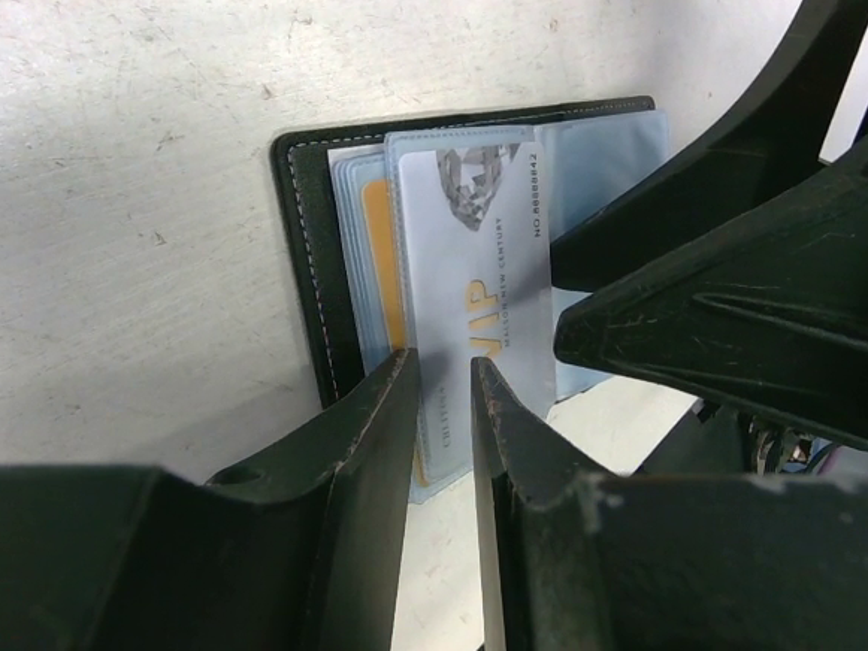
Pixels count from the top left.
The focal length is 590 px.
Q1. gripper has to go left to reach the card holder at (301, 154)? Return a boolean.
A1. True

Q2. Is the gripper going to be short of the card holder at (301, 154) even after moving 6.5 centimetres in the direction it points? Return a boolean.
A2. False

